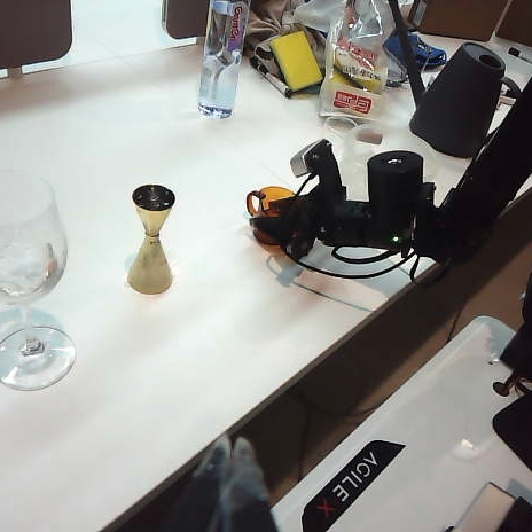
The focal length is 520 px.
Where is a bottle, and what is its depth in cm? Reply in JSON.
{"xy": [216, 99], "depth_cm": 89.5}
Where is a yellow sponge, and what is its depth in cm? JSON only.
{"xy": [291, 51], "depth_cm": 101.9}
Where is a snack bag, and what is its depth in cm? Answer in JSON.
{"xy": [356, 73], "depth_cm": 95.4}
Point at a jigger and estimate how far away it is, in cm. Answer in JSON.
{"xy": [149, 276], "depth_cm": 58.9}
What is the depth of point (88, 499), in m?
0.43
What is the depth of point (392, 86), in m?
1.14
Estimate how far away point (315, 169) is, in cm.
62.3
